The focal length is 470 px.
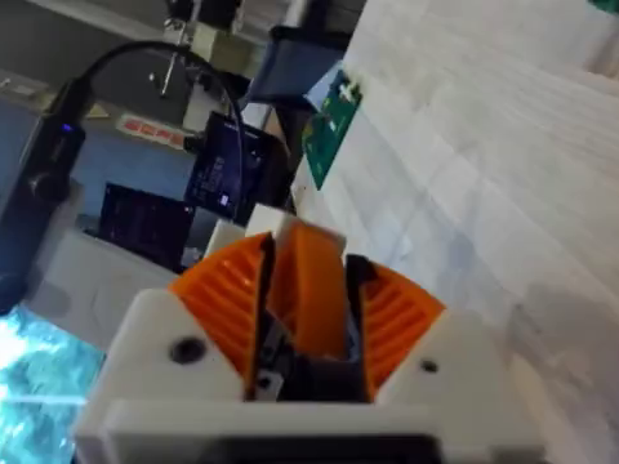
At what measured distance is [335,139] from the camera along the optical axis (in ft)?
2.31

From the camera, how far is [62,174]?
286 millimetres

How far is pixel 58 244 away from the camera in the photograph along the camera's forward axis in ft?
0.92

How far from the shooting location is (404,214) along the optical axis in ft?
1.51

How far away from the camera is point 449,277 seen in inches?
14.46

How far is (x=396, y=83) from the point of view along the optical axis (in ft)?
1.84

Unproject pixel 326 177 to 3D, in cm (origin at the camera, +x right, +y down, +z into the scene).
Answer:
(2.6, -8.4, 71.5)

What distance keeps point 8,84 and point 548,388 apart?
362.7 centimetres

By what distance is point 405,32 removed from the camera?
0.57 m

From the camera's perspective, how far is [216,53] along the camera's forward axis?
2360mm

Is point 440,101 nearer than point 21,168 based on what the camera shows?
No

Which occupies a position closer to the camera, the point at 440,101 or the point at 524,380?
the point at 524,380

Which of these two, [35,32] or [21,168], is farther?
[35,32]

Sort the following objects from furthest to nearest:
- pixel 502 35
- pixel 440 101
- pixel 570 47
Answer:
pixel 440 101 → pixel 502 35 → pixel 570 47

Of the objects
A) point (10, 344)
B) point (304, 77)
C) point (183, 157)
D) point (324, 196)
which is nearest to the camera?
point (324, 196)

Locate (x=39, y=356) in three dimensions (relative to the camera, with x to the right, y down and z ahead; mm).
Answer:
(-2180, 1005, 3786)

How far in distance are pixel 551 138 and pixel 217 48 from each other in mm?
2298

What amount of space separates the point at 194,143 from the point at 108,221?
155.9 centimetres

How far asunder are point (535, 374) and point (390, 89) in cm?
40.1

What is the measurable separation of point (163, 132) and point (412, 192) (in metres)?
3.19

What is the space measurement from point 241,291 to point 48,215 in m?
0.18

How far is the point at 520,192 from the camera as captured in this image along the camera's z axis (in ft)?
1.04

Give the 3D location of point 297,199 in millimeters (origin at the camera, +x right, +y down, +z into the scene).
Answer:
(-22, -59, 844)
